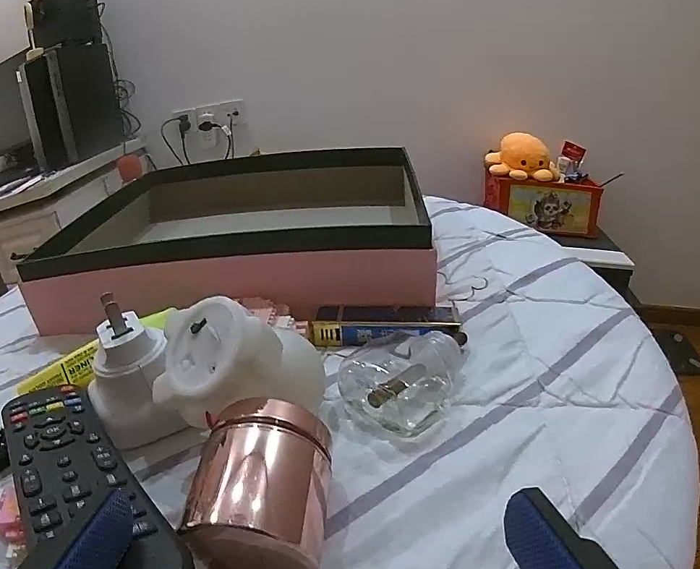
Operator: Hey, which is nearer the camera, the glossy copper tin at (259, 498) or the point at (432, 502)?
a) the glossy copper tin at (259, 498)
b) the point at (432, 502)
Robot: a
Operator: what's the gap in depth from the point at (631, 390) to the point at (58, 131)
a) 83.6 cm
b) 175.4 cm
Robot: a
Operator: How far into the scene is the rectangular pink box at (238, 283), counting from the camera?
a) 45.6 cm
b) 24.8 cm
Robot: b
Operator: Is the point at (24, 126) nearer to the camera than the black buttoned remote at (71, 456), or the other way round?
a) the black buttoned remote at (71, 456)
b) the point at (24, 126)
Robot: a
